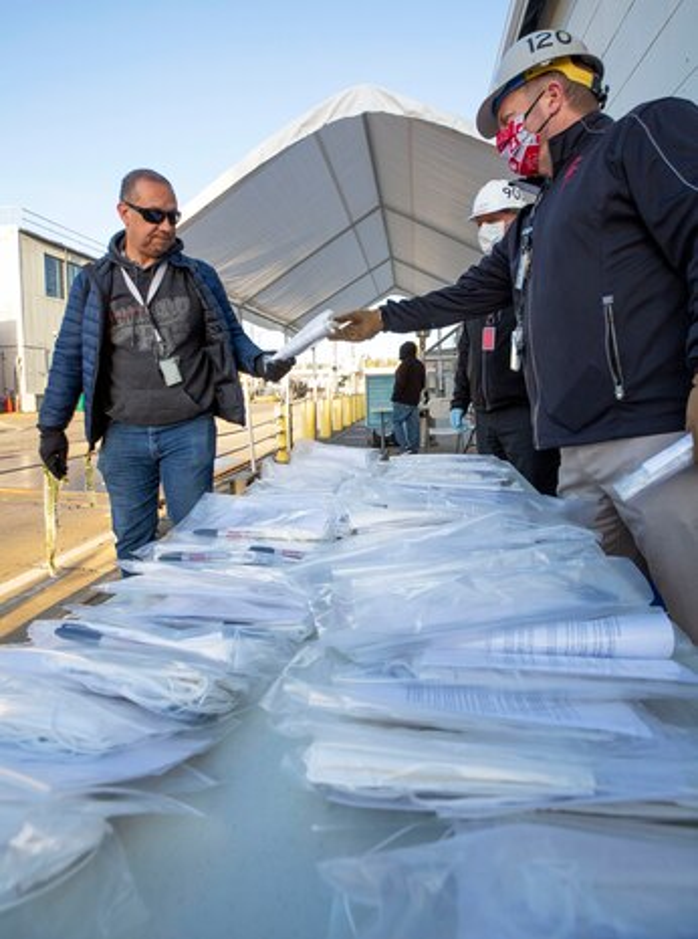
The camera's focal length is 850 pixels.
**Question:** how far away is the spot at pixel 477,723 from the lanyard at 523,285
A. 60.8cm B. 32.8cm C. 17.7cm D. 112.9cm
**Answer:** D

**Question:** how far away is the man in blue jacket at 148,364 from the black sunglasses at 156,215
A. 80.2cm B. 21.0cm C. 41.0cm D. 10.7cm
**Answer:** C

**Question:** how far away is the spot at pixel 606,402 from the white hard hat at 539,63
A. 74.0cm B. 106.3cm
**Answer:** A

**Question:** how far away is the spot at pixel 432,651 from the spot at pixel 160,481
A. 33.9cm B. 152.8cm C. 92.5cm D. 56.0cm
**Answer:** B

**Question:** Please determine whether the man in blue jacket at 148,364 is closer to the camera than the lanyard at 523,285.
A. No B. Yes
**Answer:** A

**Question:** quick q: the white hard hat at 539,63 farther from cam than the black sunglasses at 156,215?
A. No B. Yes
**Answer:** A

